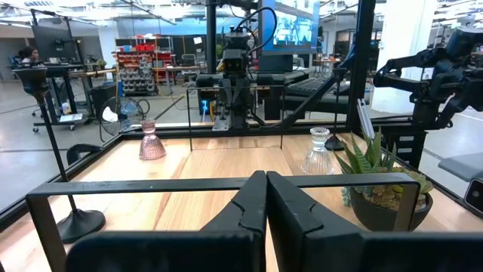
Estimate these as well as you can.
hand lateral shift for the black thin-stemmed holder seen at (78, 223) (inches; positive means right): -9.6
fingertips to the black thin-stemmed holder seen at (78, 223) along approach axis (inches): 7.2
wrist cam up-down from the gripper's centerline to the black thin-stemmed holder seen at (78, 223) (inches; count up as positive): -6.9
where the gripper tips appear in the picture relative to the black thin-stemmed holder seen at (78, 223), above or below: above
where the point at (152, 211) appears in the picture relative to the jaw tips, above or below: below
